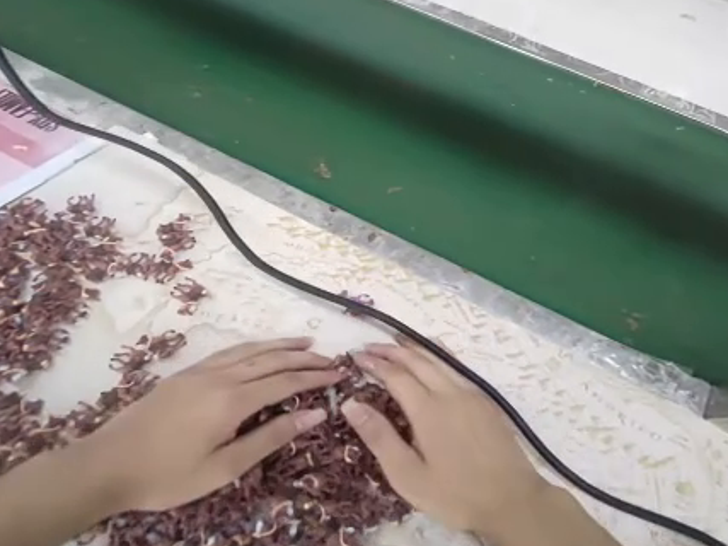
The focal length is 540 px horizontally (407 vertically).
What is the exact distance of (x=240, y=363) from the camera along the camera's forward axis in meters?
0.42

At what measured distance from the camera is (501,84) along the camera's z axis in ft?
2.00

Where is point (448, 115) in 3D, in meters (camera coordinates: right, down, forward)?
(0.097, -0.240, 0.585)

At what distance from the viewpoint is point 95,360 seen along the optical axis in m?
0.47

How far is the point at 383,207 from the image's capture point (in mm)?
532

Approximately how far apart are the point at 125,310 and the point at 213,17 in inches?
18.63

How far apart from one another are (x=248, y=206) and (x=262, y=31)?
32.5cm

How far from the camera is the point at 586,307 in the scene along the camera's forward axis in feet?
1.66

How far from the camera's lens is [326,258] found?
1.650 ft

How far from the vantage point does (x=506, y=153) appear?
0.57 metres

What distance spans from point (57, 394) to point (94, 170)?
0.25 m

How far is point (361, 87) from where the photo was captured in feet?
1.93

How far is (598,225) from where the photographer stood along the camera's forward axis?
1.767 feet

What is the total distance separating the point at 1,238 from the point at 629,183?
1.973 ft

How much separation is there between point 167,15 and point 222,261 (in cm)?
43.6

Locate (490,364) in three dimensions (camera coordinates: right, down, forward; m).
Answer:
(0.106, 0.094, 0.477)

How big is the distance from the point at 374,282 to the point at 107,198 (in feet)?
0.86

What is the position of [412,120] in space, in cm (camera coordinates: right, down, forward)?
(5.4, -22.6, 57.8)
